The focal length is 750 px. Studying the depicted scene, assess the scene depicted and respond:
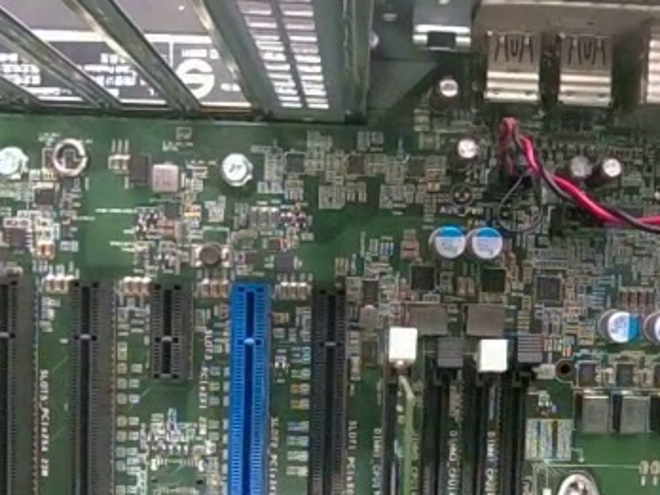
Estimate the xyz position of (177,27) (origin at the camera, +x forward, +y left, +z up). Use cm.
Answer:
(13.6, 2.6, 3.8)

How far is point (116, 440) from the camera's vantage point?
19.8 cm

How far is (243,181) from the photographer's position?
0.199 metres

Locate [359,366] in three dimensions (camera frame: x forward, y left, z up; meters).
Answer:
(0.196, -0.008, -0.032)

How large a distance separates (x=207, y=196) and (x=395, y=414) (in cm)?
7.6

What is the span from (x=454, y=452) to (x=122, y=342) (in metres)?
0.092

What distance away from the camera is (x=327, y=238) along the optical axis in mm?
198

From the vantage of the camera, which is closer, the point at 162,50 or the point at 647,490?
the point at 162,50

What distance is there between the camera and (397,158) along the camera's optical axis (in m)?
0.199

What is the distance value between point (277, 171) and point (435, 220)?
1.70 inches

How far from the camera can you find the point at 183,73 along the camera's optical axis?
163 mm

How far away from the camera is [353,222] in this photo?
198 mm

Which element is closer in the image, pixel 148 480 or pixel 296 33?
pixel 296 33

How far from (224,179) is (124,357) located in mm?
54

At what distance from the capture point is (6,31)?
143 mm

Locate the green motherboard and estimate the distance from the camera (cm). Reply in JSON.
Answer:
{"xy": [154, 336], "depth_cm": 19.3}

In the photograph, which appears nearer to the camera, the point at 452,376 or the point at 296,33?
the point at 296,33

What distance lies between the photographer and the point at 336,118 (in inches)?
7.73
